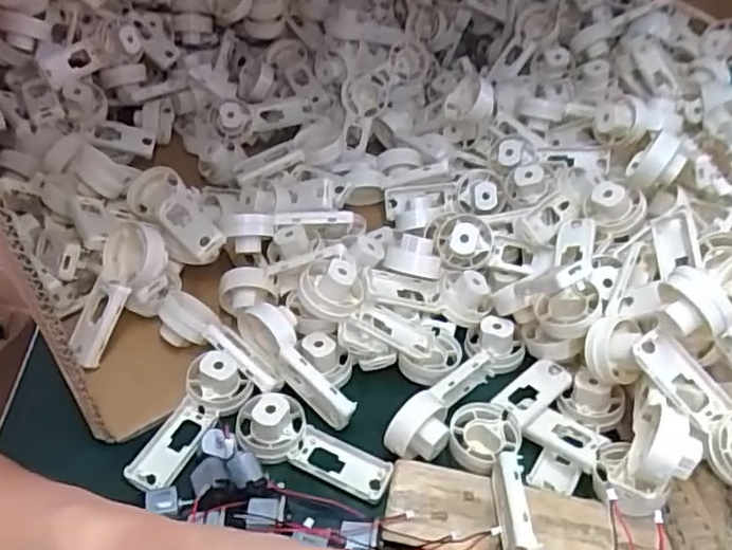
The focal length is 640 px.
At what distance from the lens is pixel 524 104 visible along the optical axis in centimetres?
54.1

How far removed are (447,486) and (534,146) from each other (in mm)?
301

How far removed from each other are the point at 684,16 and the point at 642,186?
10.96 inches

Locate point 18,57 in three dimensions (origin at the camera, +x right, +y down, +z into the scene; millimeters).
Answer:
(-283, -177, 525)

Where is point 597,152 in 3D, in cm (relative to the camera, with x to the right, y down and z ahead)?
(18.3, -9.7, 50.9)

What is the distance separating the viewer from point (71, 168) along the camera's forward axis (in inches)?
17.76

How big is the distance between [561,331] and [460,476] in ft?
0.355

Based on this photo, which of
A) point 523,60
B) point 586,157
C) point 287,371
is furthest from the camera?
point 523,60

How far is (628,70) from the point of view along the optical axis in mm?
587

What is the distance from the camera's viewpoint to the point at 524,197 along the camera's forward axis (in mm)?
494

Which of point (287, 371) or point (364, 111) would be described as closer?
point (287, 371)

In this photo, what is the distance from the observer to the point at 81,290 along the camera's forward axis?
438mm

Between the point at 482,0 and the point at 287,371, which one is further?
the point at 482,0

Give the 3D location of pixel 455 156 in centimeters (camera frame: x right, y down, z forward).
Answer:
(7.9, -10.5, 56.6)

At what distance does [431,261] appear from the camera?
426 mm

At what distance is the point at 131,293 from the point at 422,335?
0.605 feet

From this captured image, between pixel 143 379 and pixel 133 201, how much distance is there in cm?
13.8

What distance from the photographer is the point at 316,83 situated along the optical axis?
60.9 centimetres

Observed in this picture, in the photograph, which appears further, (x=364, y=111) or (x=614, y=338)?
(x=364, y=111)

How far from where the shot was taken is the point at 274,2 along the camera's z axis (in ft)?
2.010

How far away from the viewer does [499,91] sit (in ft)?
1.936

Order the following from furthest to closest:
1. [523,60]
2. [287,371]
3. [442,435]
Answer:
[523,60], [287,371], [442,435]

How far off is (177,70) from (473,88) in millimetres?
269
